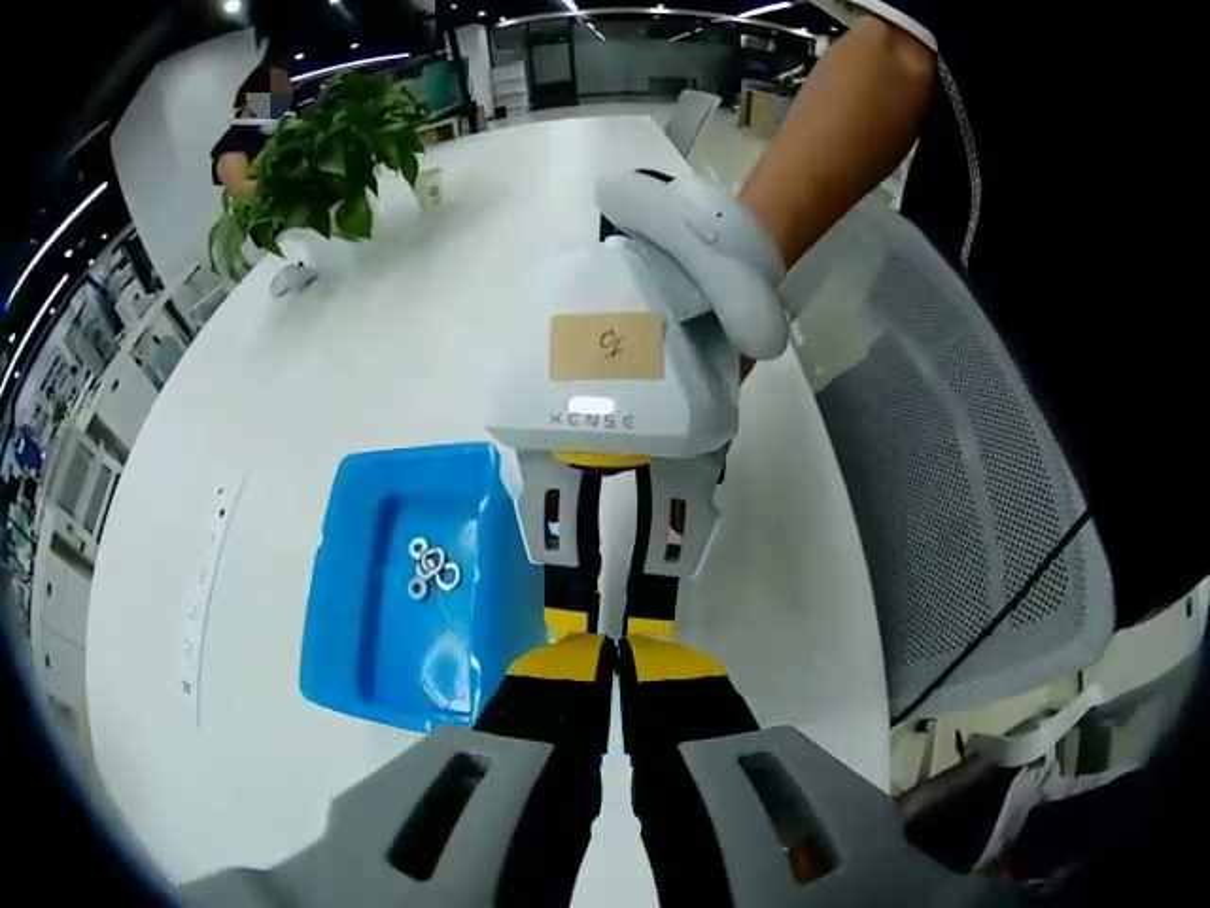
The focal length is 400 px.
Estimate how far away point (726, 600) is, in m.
0.23
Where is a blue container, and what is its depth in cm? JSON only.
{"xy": [388, 657], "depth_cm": 20.7}
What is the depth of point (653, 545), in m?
0.16
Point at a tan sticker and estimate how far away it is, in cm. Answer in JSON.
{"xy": [607, 345], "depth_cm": 8.5}
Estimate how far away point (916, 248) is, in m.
0.23
